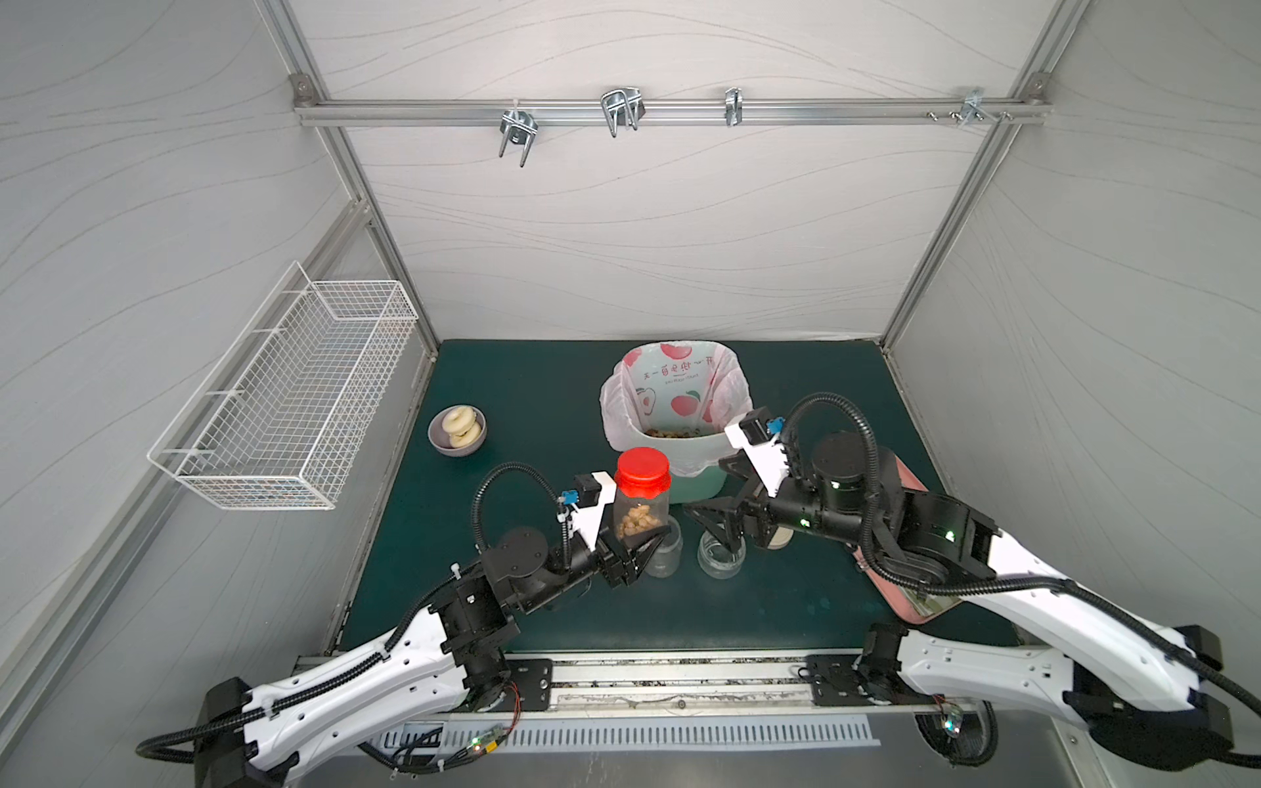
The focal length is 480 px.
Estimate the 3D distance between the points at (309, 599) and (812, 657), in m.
0.830
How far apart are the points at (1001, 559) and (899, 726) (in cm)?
45.9
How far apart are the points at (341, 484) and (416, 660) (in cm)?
24.7
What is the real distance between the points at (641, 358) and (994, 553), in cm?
57.9
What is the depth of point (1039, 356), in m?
0.811
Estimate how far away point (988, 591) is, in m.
0.405
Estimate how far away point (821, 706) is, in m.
0.739
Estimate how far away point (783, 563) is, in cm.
87.7
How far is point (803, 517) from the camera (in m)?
0.514
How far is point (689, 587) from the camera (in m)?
0.880
